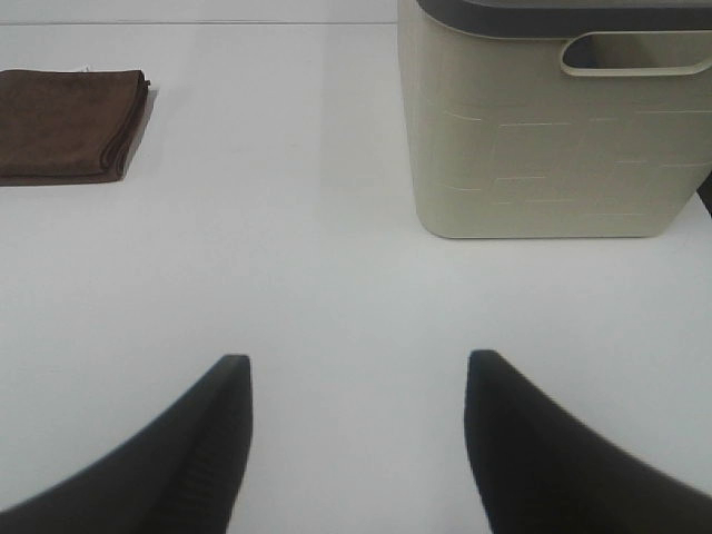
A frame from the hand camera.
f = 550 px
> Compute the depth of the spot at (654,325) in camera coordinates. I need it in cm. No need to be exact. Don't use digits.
Forty-one centimetres
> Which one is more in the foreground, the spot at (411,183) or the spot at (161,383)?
The spot at (161,383)
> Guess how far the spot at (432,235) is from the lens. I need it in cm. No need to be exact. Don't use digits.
Forty-seven centimetres
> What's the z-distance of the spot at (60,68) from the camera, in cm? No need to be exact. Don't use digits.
Sixty-four centimetres
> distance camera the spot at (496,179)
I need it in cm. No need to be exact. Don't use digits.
Forty centimetres
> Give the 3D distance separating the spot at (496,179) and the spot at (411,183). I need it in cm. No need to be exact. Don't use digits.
Twelve centimetres
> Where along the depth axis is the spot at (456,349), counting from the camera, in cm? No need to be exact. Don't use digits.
Forty centimetres
